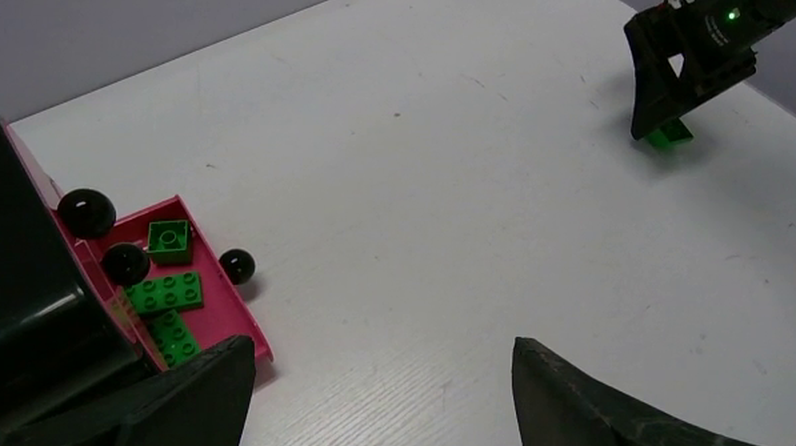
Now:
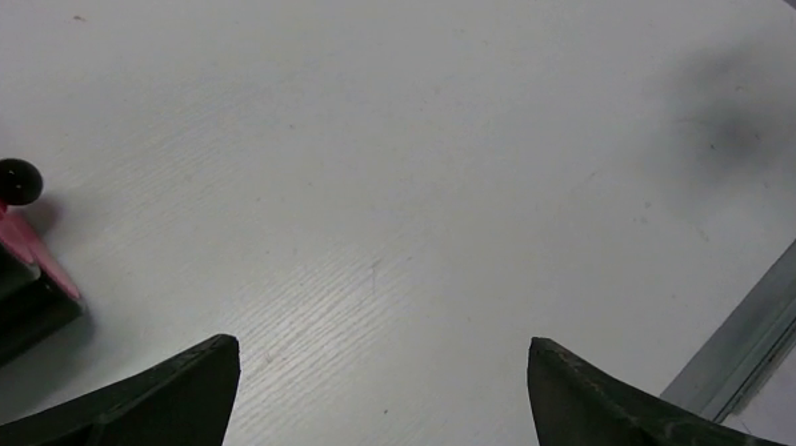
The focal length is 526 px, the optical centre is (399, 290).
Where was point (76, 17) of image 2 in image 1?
[208, 165]
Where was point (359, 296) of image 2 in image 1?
[430, 413]
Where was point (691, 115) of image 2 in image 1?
[743, 250]
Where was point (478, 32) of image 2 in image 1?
[541, 175]
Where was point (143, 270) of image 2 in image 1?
hidden
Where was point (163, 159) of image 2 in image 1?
[268, 284]
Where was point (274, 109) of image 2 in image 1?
[362, 243]
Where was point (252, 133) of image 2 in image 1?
[343, 263]
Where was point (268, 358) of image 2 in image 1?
out of view
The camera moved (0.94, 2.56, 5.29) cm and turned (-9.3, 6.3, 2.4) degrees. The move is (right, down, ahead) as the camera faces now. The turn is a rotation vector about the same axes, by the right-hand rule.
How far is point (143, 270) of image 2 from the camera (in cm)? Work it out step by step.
Same point in image 1: hidden, so can't triangulate
Depth by eye: about 36.1 cm
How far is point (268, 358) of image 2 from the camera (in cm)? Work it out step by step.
Same point in image 1: out of view, so can't triangulate
Depth by eye: about 35.2 cm
